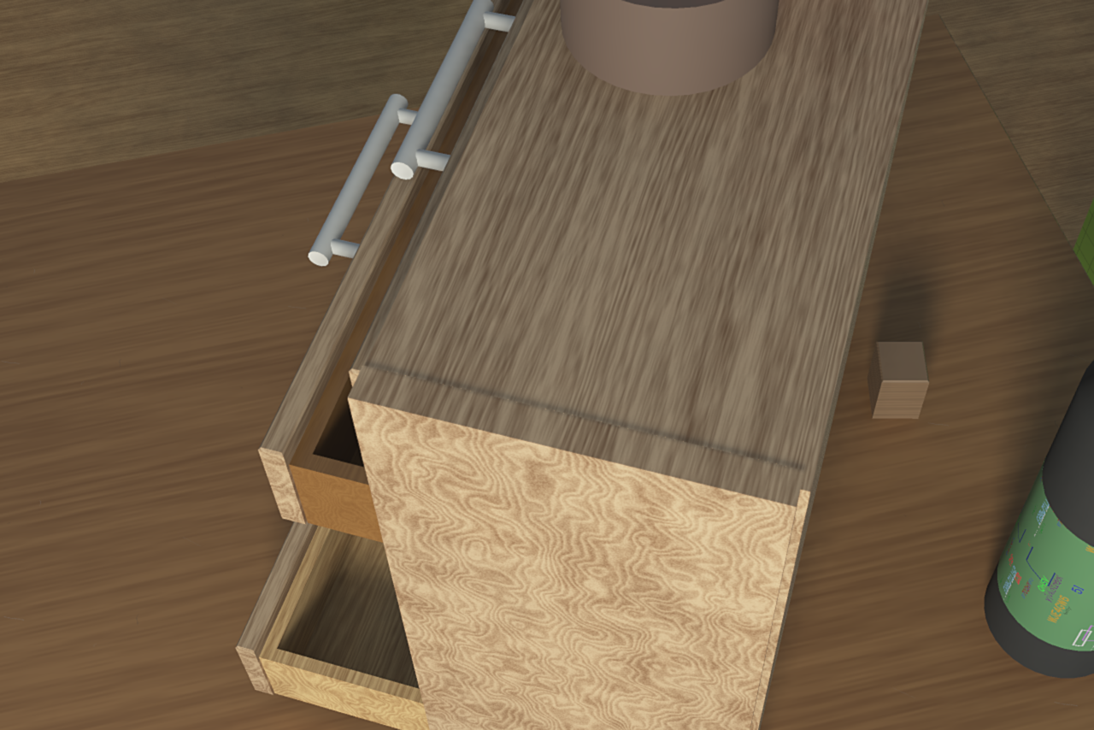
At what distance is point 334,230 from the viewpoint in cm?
76.0

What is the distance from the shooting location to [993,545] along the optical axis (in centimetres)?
97.2

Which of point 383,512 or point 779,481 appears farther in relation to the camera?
point 383,512

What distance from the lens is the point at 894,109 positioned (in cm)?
62.5

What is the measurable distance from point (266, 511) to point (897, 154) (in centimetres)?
56.8

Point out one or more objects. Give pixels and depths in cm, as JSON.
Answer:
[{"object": "block", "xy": [897, 379], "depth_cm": 99.6}]

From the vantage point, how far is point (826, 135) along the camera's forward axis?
0.617 m

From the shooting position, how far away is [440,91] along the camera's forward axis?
0.701 meters

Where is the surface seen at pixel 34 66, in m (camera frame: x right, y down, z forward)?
(-0.819, -0.477, 2.366)

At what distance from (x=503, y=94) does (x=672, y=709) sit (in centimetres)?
29.0

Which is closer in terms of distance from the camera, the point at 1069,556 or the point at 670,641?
the point at 670,641

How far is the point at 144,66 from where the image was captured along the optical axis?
2.358 meters

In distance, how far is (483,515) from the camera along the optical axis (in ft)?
1.930

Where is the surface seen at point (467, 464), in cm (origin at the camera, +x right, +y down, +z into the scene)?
(-3.0, 3.8, 55.9)

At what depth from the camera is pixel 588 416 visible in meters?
0.539

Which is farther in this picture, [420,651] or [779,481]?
[420,651]

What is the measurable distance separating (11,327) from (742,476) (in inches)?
29.53

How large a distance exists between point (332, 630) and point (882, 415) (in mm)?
402
